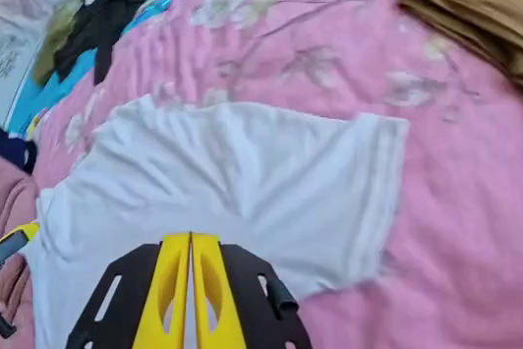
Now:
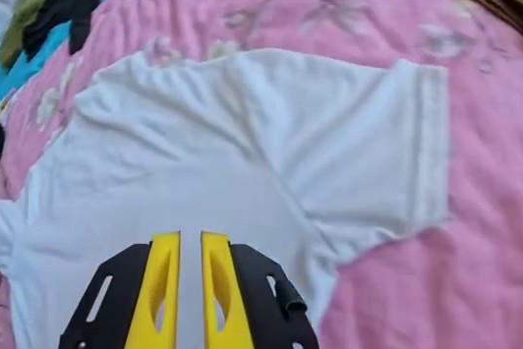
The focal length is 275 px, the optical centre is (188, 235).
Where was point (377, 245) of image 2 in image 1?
[318, 292]
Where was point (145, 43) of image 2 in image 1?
[154, 86]
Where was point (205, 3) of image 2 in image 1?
[203, 50]
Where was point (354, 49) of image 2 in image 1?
[321, 102]
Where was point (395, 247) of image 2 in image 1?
[335, 295]
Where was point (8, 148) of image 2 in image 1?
[40, 163]
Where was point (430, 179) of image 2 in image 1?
[370, 232]
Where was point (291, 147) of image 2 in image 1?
[256, 197]
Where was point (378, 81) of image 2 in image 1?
[339, 134]
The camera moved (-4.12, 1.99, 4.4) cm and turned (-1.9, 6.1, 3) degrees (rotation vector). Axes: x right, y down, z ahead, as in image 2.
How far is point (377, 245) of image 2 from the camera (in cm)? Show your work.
Match in image 1: (318, 292)
Lens distortion: too large to triangulate
Depth ≈ 13.6 cm
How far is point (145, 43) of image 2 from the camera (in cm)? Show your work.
Match in image 1: (154, 86)
Lens distortion: too large to triangulate
Depth ≈ 29.6 cm
